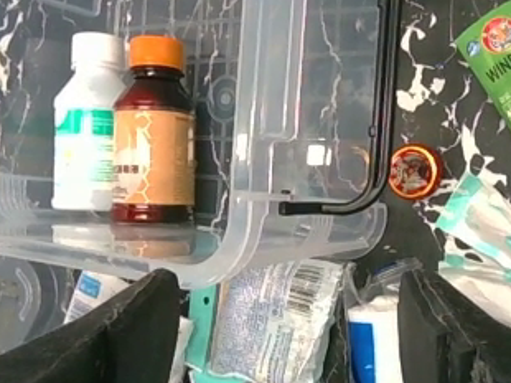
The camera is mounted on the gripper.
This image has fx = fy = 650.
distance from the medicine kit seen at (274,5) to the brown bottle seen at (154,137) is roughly 5.9 inches
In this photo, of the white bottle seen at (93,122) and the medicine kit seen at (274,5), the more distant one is the white bottle.
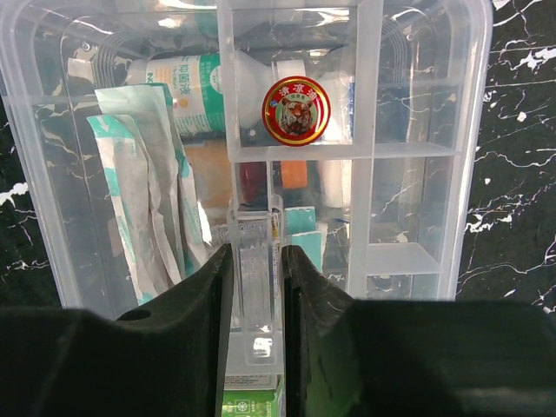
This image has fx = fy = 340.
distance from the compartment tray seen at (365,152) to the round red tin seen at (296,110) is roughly 1.2 inches
